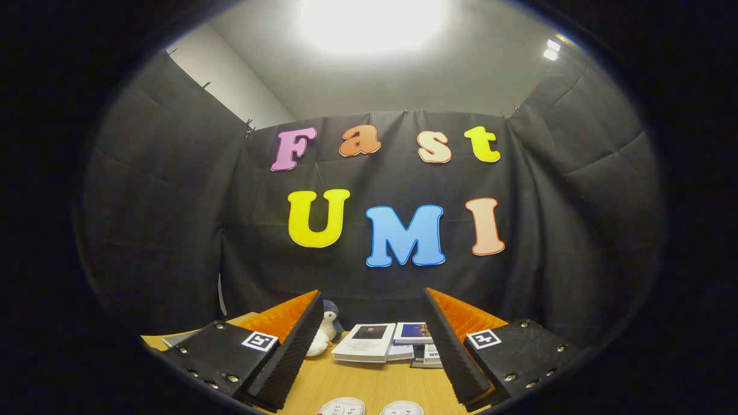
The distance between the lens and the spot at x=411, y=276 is 825 millimeters.
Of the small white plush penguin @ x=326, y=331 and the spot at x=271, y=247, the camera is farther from the spot at x=271, y=247.
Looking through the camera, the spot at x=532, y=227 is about 676 millimeters away.
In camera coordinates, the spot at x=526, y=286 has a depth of 618 millimeters.
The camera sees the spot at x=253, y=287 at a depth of 901 millimeters.
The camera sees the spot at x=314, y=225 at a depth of 959 millimeters.
